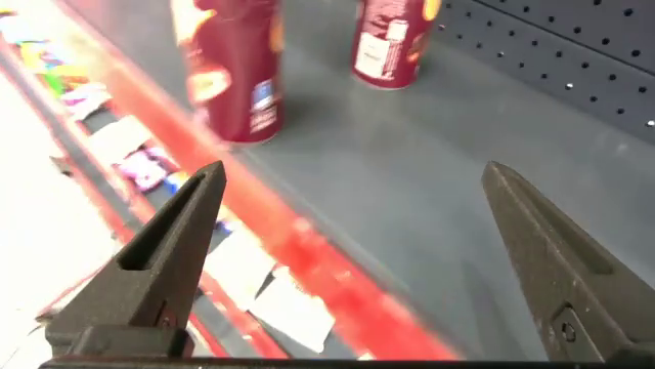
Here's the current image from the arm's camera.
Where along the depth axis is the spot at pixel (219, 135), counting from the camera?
24.8 cm

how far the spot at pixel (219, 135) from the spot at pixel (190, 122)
4.0 cm

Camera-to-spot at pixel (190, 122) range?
27.1 cm

